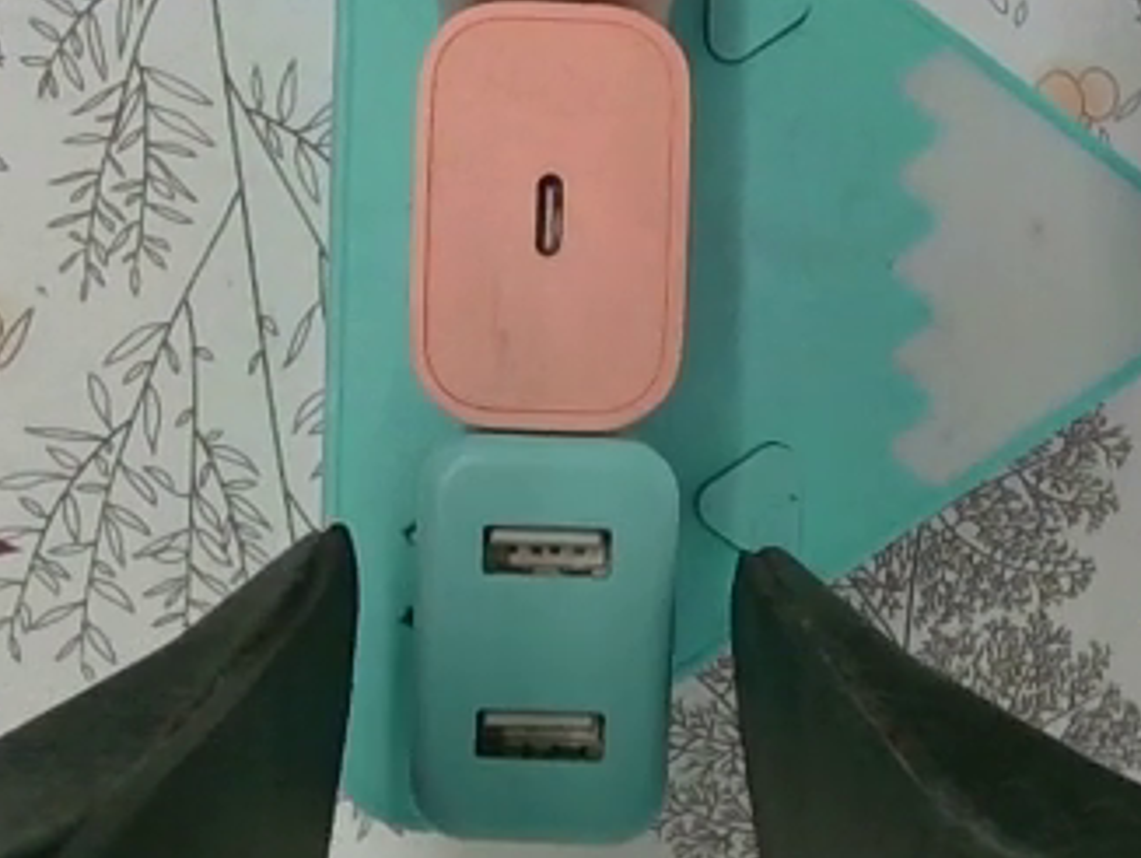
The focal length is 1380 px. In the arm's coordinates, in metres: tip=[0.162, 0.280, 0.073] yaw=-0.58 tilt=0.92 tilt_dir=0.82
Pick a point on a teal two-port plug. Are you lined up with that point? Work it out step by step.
Teal two-port plug: at (544, 632)
Spot straight below the gripper: (540, 574)
Error right in the image ≈ -0.002 m
Error up in the image ≈ -0.004 m
Image right, in the arm's axes = (cos(yaw), sin(yaw)) = (cos(-0.58), sin(-0.58)) = (0.836, -0.548)
Image up, in the arm's axes = (-sin(yaw), cos(yaw)) = (0.548, 0.836)
Move = error right × image right + error up × image up = -0.002 × (0.836, -0.548) + (-0.004) × (0.548, 0.836) = (-0.004, -0.002) m
Goal = tip + move = (0.162, 0.280) + (-0.004, -0.002) = (0.158, 0.278) m
Distance to move = √((-0.004)² + (-0.002)²) = 0.004 m
Lined up (within 0.02 m)? 0.004 < 0.02, so yes
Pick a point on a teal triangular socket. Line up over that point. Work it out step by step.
Teal triangular socket: at (1006, 264)
Spot straight below the gripper: (540, 574)
Error right in the image ≈ 0.068 m
Error up in the image ≈ 0.039 m
Image right, in the arm's axes = (cos(yaw), sin(yaw)) = (cos(-0.58), sin(-0.58)) = (0.836, -0.548)
Image up, in the arm's axes = (-sin(yaw), cos(yaw)) = (0.548, 0.836)
Move = error right × image right + error up × image up = 0.068 × (0.836, -0.548) + 0.039 × (0.548, 0.836) = (0.078, -0.005) m
Goal = tip + move = (0.162, 0.280) + (0.078, -0.005) = (0.240, 0.275) m
Distance to move = √(0.078² + (-0.005)²) = 0.078 m
Lined up before the move (within 0.02 m)? 0.078 ≥ 0.02, so no
